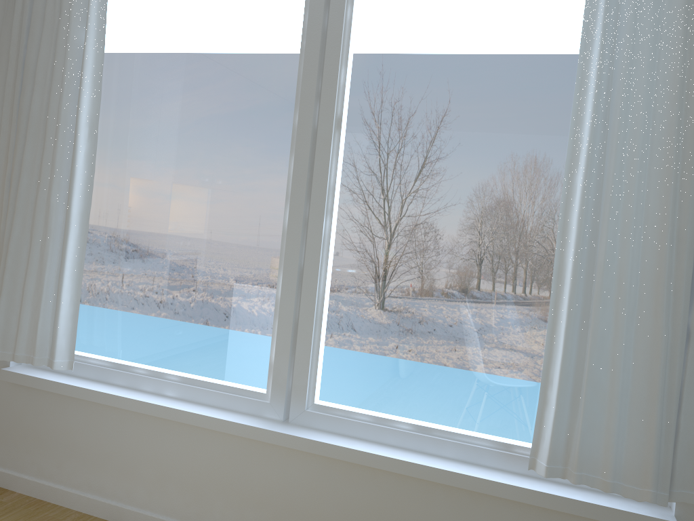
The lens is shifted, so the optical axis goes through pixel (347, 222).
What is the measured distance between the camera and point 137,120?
2679mm

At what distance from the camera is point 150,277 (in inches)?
104

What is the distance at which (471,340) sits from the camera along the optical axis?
218 centimetres

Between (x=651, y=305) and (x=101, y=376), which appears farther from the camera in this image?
(x=101, y=376)

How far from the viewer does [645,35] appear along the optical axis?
1.87 meters

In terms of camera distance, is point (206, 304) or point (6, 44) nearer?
point (206, 304)

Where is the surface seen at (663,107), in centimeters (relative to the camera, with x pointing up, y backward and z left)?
(35, -185, -98)

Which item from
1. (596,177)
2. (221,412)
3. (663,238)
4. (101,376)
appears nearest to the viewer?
(663,238)

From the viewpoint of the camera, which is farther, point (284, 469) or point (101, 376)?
point (101, 376)

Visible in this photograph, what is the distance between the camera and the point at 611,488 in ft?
5.93

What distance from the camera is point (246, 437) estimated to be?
2.36 meters

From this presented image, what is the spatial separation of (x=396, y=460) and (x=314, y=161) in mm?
1169

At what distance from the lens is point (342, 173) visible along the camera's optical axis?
7.75 ft

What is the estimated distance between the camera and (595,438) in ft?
6.07

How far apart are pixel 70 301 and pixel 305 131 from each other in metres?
1.25

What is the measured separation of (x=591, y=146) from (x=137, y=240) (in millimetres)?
1889

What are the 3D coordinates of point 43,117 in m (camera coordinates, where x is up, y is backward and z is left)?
(0.46, -2.63, 1.33)

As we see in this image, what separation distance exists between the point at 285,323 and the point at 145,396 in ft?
2.30

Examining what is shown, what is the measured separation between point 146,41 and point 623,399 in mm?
2360

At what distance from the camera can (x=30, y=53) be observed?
2.65m

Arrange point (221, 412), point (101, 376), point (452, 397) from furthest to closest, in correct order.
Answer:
1. point (101, 376)
2. point (221, 412)
3. point (452, 397)

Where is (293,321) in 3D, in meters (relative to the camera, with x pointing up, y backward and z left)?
(-0.39, -2.38, 0.21)

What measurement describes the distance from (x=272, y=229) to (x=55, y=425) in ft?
4.36
